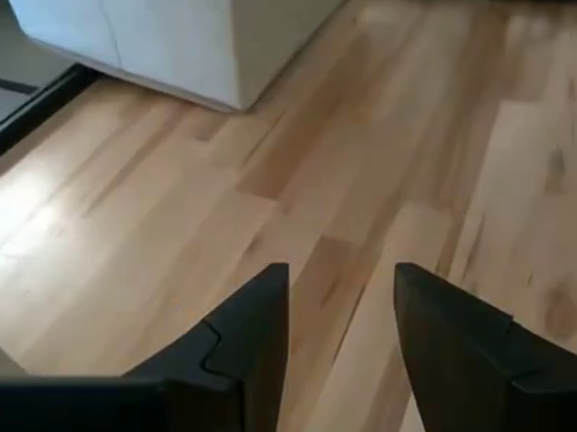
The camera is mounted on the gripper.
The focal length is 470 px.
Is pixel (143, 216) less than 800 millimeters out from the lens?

Yep

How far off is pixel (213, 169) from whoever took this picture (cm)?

38.6 centimeters

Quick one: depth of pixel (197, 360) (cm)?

6.3 centimeters

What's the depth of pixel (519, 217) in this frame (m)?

0.310 meters

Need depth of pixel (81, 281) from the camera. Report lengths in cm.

32.5 centimeters

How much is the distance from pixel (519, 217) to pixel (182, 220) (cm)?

23.8 centimeters

